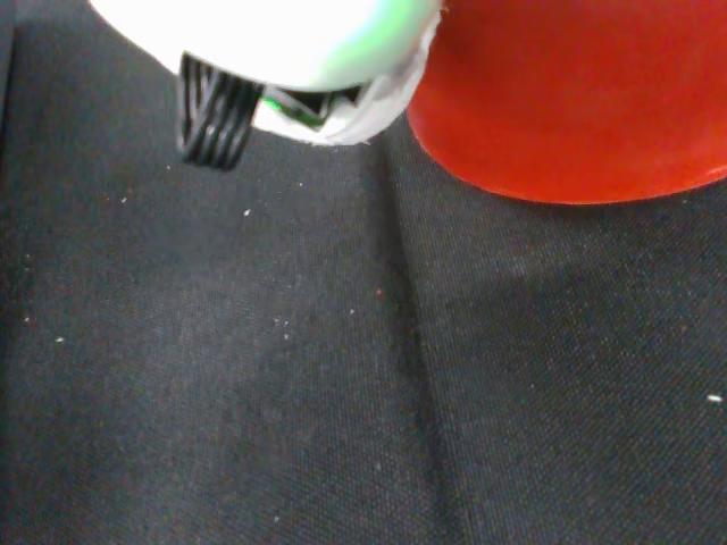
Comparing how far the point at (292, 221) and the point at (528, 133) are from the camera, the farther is the point at (292, 221).
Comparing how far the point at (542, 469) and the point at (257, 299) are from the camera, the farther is the point at (257, 299).
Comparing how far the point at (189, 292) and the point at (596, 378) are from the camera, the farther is the point at (189, 292).
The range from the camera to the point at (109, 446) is 13 centimeters.
